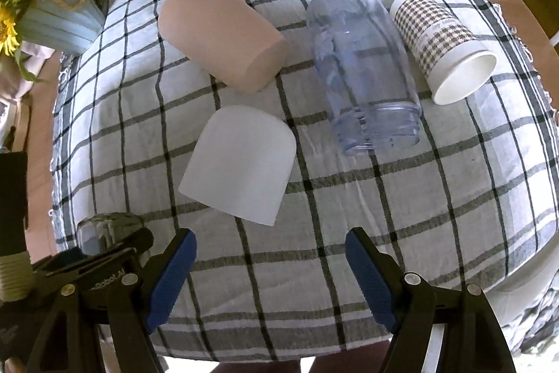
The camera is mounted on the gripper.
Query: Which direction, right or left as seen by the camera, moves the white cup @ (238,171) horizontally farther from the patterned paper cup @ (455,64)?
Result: left
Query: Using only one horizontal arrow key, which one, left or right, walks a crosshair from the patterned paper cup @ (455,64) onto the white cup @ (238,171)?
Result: left
